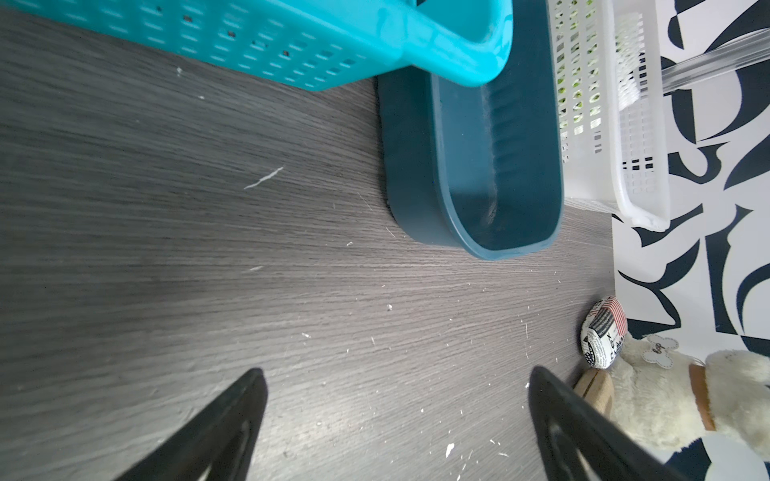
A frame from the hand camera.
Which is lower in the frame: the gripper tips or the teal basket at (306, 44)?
The gripper tips.
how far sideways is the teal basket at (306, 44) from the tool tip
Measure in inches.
Left by 1.3 inches.
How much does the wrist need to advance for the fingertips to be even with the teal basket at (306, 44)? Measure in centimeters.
Approx. 6.1 centimeters.
